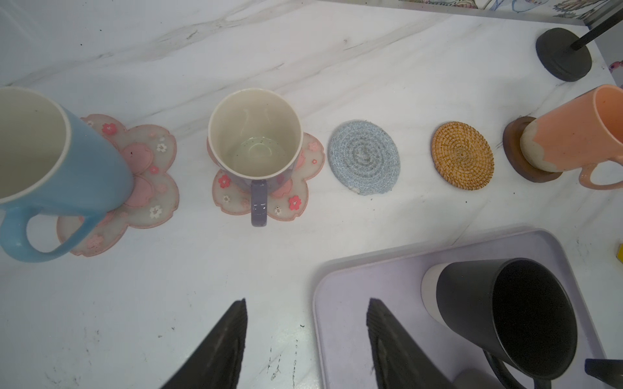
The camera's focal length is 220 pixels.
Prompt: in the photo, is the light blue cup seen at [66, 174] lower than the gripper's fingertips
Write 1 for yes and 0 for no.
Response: 0.

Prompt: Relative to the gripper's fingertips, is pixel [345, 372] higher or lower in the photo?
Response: Pixel [345, 372] is lower in the photo.

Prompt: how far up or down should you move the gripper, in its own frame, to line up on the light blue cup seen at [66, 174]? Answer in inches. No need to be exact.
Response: Move the gripper 1 inch up.

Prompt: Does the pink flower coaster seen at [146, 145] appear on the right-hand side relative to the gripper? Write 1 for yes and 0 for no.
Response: 0

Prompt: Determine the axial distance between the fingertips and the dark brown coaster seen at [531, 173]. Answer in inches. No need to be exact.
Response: 10 inches forward.

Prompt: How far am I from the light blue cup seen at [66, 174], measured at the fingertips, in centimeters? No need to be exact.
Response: approx 20 centimeters

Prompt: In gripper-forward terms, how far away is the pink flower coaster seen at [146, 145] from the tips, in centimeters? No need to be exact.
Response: Around 20 centimeters to go.

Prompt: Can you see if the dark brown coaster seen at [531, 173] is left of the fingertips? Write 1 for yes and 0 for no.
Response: 0

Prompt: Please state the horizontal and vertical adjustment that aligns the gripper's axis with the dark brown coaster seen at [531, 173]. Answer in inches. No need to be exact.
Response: Shift 14 inches right and 2 inches down.

